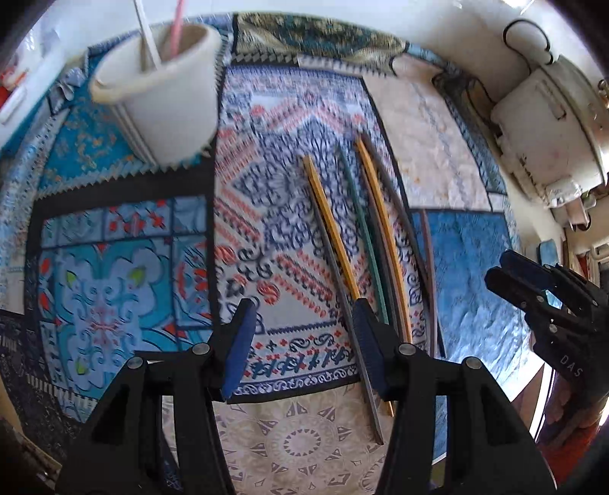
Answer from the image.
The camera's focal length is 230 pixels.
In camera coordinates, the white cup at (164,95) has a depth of 3.8 inches.
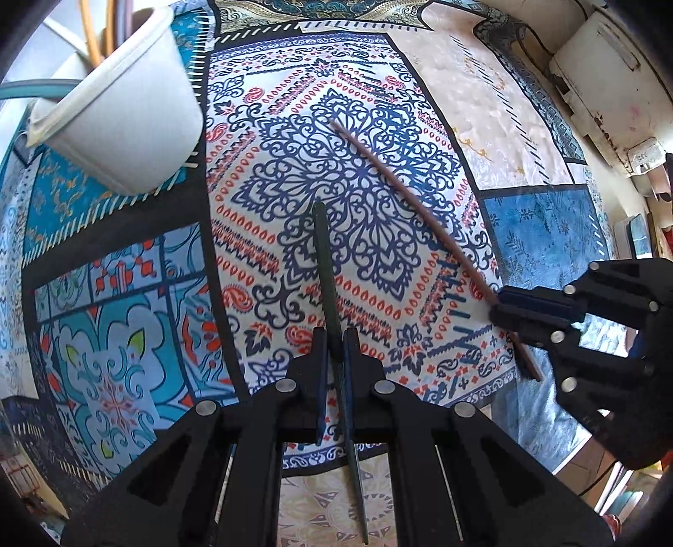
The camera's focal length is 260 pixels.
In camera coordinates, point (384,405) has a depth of 2.7 inches.
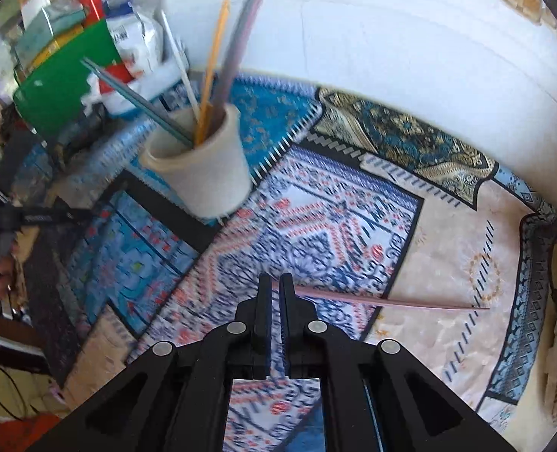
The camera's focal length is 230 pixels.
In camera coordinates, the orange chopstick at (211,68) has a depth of 7.2 inches.
